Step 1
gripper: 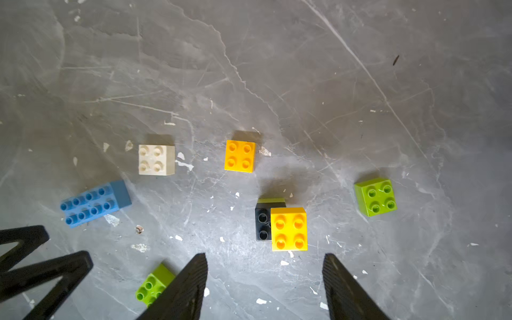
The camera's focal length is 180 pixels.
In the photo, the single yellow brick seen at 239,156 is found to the left of the gripper.
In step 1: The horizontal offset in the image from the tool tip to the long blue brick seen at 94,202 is 19 centimeters to the left.
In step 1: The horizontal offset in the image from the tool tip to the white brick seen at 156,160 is 12 centimeters to the left.
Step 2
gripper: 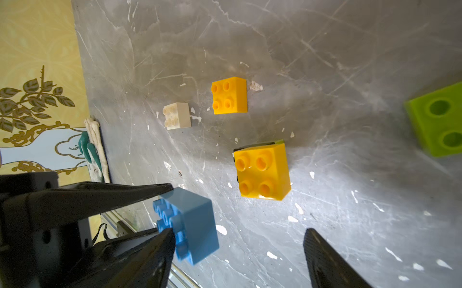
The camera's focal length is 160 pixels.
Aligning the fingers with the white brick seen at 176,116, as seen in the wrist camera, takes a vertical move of 2 centimeters up.
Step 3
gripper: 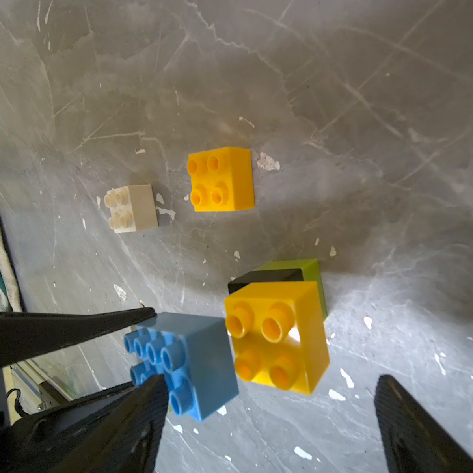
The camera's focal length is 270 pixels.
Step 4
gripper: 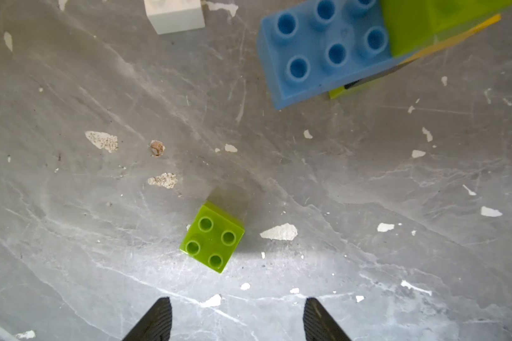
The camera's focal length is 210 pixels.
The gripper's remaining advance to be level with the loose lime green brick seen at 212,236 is 4 centimeters.
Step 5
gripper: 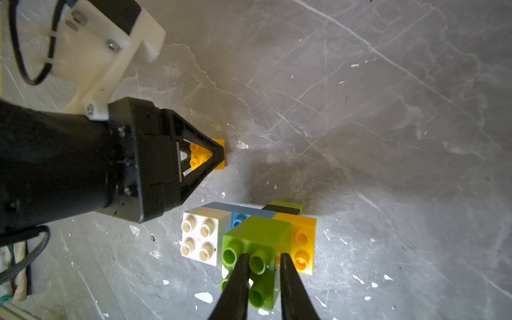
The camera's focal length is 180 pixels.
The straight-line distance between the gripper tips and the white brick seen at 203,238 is 5 centimeters.
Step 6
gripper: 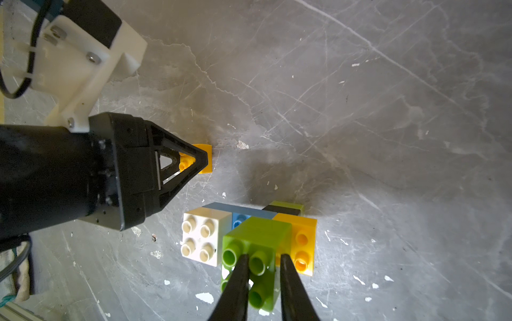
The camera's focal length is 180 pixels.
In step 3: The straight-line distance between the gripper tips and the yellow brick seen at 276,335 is 2 centimeters.
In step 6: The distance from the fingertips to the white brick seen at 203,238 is 5 centimeters.
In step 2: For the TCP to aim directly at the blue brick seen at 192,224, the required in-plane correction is 3 centimeters to the left and 1 centimeter up.
